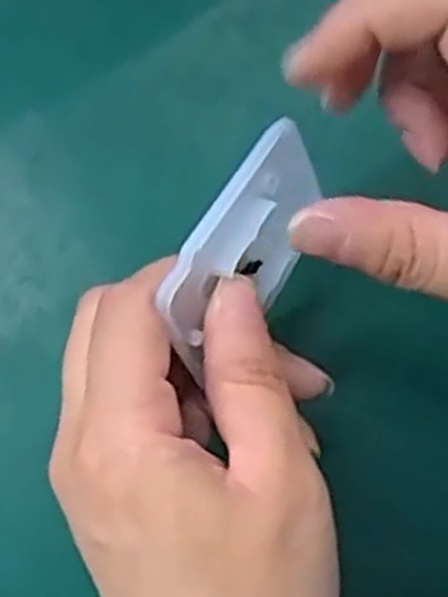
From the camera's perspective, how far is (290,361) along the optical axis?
0.26 meters

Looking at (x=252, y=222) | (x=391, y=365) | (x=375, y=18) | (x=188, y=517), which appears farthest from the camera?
(x=391, y=365)

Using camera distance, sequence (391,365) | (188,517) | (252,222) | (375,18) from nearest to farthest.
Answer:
(188,517) < (375,18) < (252,222) < (391,365)

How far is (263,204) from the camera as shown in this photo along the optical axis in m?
0.24

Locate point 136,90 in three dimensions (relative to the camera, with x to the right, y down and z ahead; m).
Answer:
(-0.032, -0.075, 0.329)

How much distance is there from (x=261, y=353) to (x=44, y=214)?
117 millimetres

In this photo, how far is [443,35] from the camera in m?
0.21

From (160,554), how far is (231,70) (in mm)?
195

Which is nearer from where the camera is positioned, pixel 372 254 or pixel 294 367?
pixel 372 254

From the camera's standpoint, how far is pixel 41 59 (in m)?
0.33

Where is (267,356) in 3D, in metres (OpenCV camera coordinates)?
(0.011, 0.014, 0.225)

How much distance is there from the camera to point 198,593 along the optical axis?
0.19m

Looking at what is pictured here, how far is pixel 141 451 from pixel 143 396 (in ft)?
0.04

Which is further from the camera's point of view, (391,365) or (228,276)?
(391,365)

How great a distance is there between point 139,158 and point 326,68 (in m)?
0.10

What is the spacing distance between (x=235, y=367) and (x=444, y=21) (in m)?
0.09

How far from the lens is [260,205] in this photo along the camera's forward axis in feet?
0.79

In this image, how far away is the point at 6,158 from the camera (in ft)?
1.02

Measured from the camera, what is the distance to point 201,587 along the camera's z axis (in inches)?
7.50

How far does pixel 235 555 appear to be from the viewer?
0.19 m

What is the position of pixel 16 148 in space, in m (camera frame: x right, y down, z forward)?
(-0.073, -0.053, 0.314)

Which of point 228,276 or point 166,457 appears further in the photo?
point 228,276

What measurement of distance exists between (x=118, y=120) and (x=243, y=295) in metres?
0.12
